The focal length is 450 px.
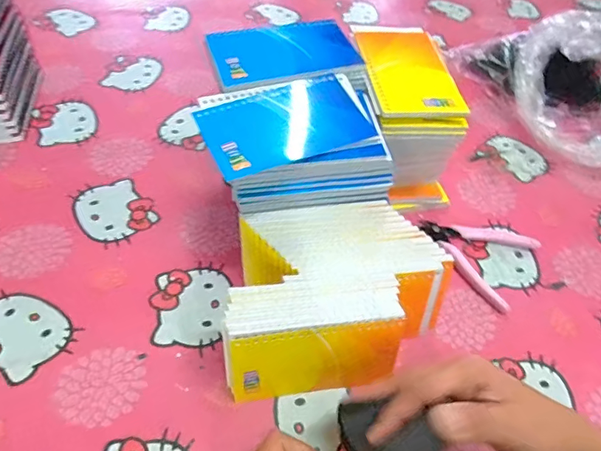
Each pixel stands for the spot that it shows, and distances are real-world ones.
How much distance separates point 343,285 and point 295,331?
5.4 cm

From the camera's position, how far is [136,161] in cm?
51.7

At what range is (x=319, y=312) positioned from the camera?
0.336 metres

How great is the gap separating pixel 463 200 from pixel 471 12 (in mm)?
483

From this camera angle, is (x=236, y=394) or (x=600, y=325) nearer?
(x=236, y=394)

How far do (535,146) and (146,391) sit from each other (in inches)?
21.23

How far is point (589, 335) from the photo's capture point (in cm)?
43.1

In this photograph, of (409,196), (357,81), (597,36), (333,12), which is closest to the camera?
(357,81)

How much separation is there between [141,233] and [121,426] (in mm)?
186

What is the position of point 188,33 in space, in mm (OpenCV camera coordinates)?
(-171, -293, 696)

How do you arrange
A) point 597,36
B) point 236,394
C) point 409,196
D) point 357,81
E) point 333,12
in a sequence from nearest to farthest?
1. point 236,394
2. point 357,81
3. point 409,196
4. point 597,36
5. point 333,12

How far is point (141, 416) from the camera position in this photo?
1.162 feet

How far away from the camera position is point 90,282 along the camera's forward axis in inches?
16.60

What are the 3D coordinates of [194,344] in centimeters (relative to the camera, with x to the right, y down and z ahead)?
(-9.1, 10.3, 39.2)

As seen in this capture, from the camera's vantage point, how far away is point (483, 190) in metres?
0.540

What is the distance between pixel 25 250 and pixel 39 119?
19.3 cm

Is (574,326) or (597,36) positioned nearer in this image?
(574,326)

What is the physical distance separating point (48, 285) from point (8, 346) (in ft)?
0.199

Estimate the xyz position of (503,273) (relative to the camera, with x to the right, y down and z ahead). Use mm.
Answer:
(209, 50, 467)

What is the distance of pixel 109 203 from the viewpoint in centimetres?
47.8

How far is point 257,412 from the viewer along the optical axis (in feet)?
1.195

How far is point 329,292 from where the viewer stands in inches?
13.69
